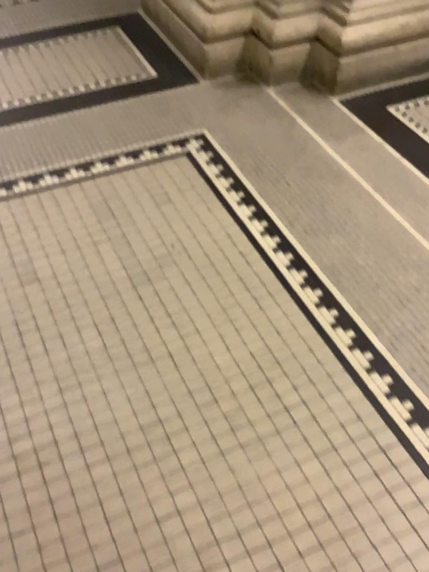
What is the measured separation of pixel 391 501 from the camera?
1.37m

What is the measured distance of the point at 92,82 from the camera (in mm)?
2768

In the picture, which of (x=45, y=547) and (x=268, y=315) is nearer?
(x=45, y=547)

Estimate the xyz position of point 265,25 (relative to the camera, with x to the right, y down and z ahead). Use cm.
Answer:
(18, -93, 259)

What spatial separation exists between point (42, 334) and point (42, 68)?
4.93 ft

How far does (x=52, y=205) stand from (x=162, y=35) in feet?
3.97

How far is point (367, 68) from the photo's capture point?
8.28 feet

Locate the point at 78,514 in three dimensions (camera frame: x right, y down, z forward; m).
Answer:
(-0.26, 0.45, 1.38)

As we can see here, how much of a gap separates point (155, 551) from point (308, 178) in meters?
1.29

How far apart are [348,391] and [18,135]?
4.98 feet

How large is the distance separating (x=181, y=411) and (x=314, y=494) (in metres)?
0.35

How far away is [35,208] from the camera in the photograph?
2.16 meters

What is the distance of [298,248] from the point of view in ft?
6.44

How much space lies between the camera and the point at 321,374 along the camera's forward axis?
162 cm

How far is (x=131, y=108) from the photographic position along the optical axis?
2597 mm

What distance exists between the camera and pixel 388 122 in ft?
8.12

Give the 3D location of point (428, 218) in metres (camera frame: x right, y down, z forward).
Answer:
(0.62, -0.19, 2.05)

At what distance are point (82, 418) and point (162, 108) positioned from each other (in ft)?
4.55

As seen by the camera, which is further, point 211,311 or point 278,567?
point 211,311

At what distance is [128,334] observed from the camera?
1739 millimetres

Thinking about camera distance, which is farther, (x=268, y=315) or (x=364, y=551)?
(x=268, y=315)
